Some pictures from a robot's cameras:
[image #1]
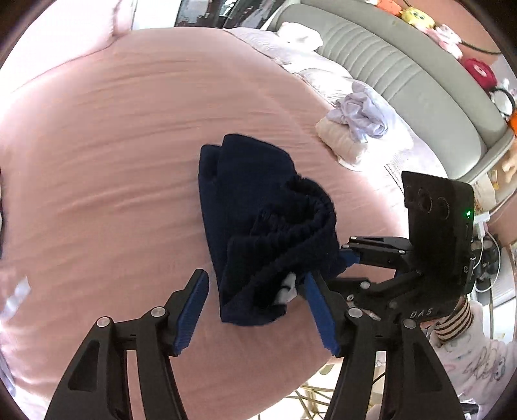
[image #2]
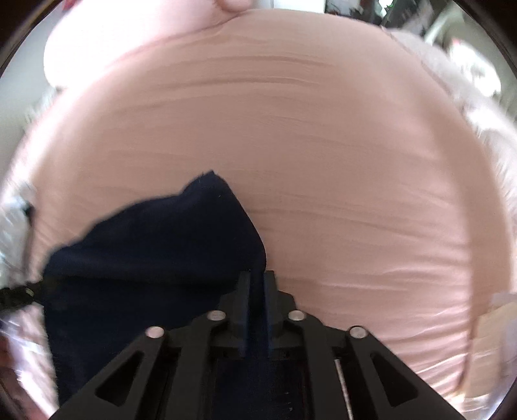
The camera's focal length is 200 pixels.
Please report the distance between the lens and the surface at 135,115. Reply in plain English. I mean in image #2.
Relative to the camera, the surface at 135,115 sits at a depth of 22.0 centimetres.

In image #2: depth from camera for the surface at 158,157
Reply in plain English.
The picture puts the surface at 158,157 at a depth of 18.6 centimetres.

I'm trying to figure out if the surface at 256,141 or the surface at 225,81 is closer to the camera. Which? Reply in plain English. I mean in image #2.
Out of the surface at 256,141 and the surface at 225,81, closest to the camera is the surface at 256,141.

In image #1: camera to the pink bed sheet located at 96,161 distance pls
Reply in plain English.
From where the picture was taken, the pink bed sheet located at 96,161 is about 17.5 centimetres away.

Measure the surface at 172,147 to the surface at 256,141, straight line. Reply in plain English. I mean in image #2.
The estimated distance from the surface at 256,141 to the surface at 172,147 is 9.0 centimetres.

